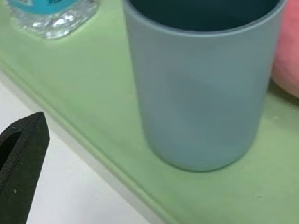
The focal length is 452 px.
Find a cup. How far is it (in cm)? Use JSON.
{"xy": [201, 53], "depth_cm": 17.6}
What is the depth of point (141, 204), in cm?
24.8
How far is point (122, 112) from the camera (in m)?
0.29
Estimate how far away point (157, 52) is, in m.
0.18
